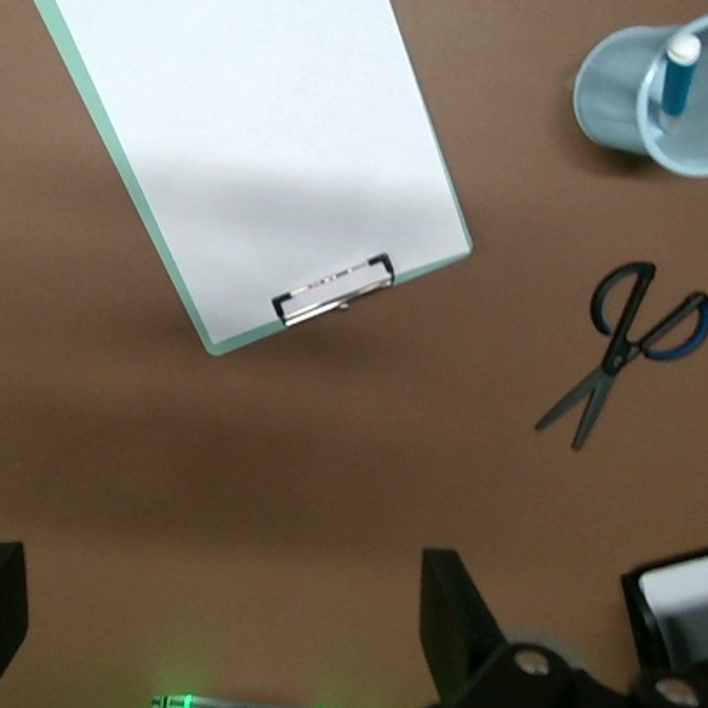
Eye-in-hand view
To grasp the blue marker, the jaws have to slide right.
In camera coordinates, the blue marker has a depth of 35.7 centimetres.
